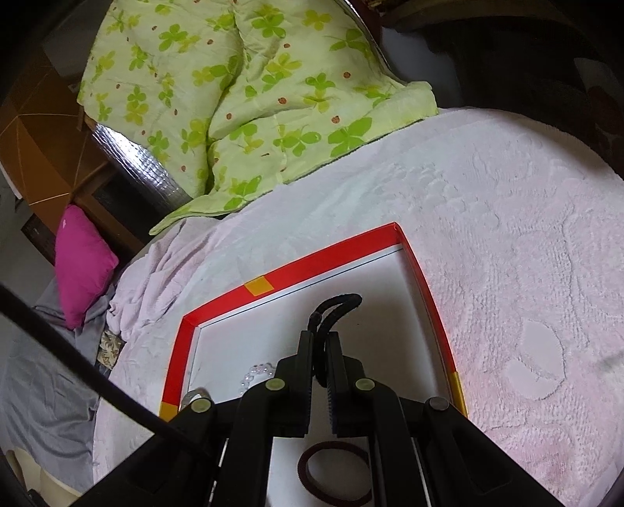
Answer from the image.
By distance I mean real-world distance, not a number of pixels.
Query: What is the distance between point (402, 78) and point (221, 249), measured point to point?
Result: Approximately 68.8 cm.
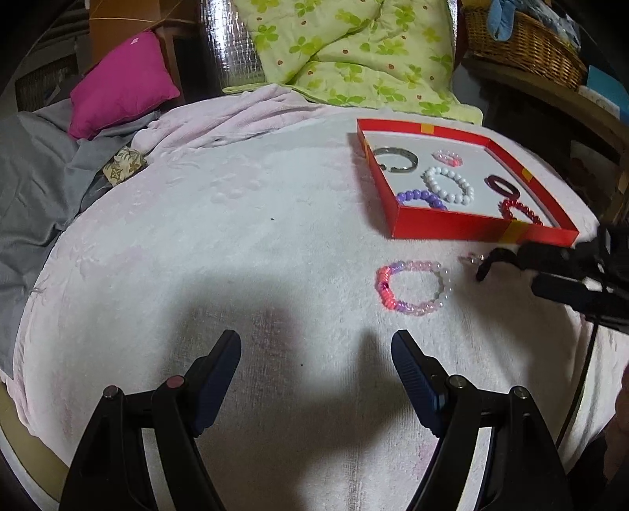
Query: What is the distance between point (206, 197) and point (462, 125), measured point to point?
Result: Approximately 66.0 cm.
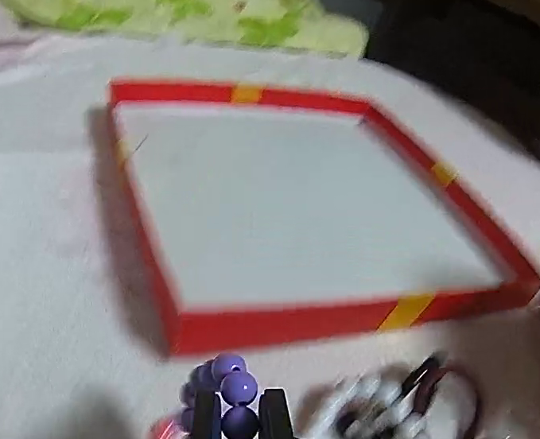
Query: What is the distance between point (300, 76) and point (200, 126), measured point to point?
Result: Approximately 26.3 cm.
